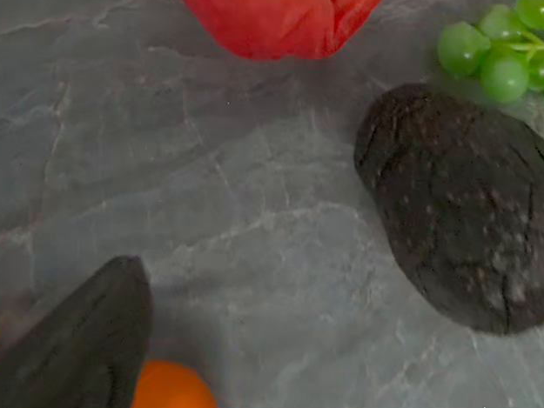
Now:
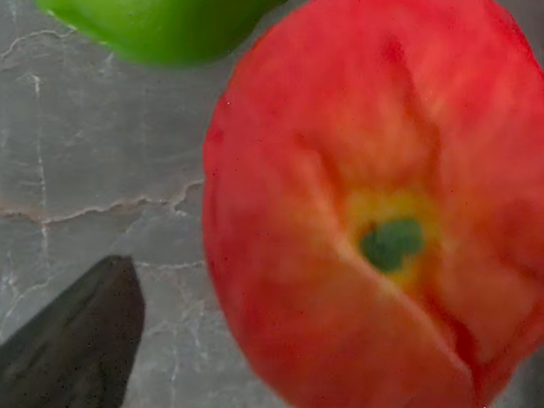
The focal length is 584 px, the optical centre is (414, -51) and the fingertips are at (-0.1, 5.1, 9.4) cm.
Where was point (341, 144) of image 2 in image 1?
out of view
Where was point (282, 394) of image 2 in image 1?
[233, 21]
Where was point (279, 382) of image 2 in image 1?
[236, 3]
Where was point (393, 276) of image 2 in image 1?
out of view
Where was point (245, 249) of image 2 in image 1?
out of view
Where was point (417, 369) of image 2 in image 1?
out of view
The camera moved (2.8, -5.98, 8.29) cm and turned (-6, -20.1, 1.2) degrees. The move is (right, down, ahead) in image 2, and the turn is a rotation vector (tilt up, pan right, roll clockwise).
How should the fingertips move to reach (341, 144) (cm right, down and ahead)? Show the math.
Same point in image 1: out of view, so can't triangulate
Estimated depth ≈ 8.0 cm
Right of the camera ≈ -1.0 cm
Down from the camera ≈ 2.5 cm
Offset = (right, down, depth) − fingertips = (-1.0, 2.5, 8.0) − (-0.1, 5.1, 9.4) = (-0.9, -2.6, -1.4) cm
Would closing now pinch that exact spot? no
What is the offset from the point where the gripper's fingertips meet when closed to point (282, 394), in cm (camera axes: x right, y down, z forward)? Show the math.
Same point in image 1: (233, 21)
Lens distortion: small
Corrected for the turn = (233, 21) rotated by (6, 20.1, -1.2) degrees = (445, -41)
Shift in y = -41 − 394 = -435 px
Pixels from centre = -41 − (-51) = 10 px
Depth = (focal length × move down − pixels from centre × move ahead) / shift = (584 × (-5.98) − 10 × 8.29) / (-435) = (-3492.32 − 82.9) / (-435) = -3575.22 / (-435) = 8.2 cm
Right of the camera ≈ -1.9 cm
Down from the camera ≈ 5.9 cm
Offset = (right, down, depth) − fingertips = (-1.9, 5.9, 8.2) − (-0.1, 5.1, 9.4) = (-1.8, 0.8, -1.2) cm
Would closing now pinch that exact spot? yes
